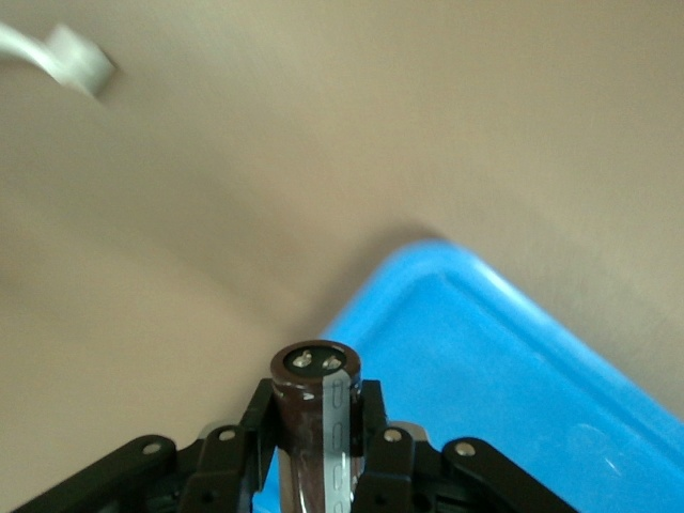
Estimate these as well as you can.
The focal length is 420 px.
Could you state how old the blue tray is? The age of the blue tray cannot be determined from the photograph.
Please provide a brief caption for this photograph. Robotic gripper holding a cylindrical component
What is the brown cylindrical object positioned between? The black gripper fingers
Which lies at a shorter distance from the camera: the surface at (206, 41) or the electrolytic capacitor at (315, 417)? electrolytic capacitor at (315, 417)
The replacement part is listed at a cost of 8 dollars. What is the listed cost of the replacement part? The listed cost of the replacement part is 8 dollars.
